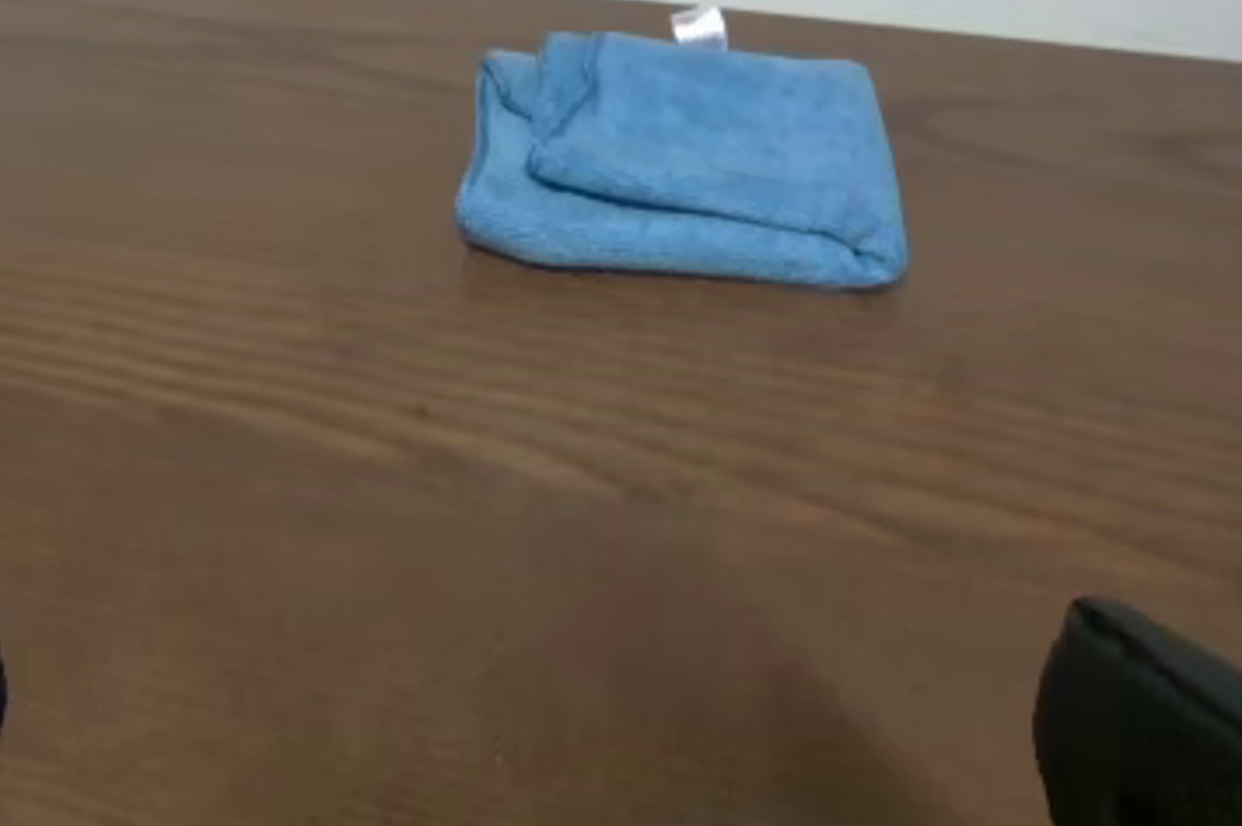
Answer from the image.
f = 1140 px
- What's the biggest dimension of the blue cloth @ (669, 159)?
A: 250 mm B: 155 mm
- B
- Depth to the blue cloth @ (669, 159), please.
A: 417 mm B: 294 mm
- A
